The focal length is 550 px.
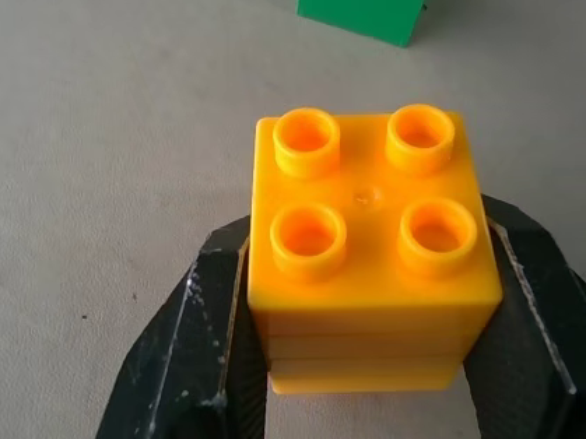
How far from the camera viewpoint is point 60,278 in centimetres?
11.1

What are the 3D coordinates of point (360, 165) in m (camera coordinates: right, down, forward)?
(0.010, -0.008, 0.081)

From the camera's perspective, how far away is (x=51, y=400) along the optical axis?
0.10m

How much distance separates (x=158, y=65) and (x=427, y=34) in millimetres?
71

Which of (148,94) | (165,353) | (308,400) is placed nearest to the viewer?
(165,353)

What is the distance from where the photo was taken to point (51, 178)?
0.397 feet

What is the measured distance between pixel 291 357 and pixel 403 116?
4.1 centimetres

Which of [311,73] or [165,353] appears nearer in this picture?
[165,353]

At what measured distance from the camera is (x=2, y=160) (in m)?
0.12

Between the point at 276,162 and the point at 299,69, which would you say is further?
the point at 299,69

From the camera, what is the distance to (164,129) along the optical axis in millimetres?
128

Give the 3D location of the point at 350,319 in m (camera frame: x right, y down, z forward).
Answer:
(0.007, 0.013, 0.072)

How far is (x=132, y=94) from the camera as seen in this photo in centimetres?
13.2

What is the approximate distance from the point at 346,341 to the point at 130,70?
0.09 metres

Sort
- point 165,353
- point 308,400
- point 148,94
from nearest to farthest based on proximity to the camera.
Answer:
point 165,353 → point 308,400 → point 148,94

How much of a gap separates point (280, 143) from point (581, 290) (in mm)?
43

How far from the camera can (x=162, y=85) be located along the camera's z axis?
133 mm

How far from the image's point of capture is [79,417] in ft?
0.33

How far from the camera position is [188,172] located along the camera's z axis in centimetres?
12.2

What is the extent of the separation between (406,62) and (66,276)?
9.6 centimetres

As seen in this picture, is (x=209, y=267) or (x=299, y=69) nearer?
(x=209, y=267)

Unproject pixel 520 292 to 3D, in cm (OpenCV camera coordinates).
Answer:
(2.8, 0.9, 6.7)

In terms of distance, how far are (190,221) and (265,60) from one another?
4.9 centimetres
